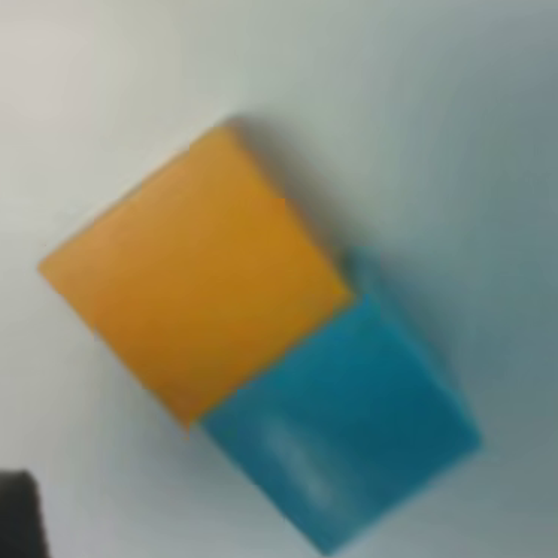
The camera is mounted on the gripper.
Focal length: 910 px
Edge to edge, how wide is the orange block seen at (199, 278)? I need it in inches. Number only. 1.7
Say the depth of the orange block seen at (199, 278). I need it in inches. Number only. 7.0
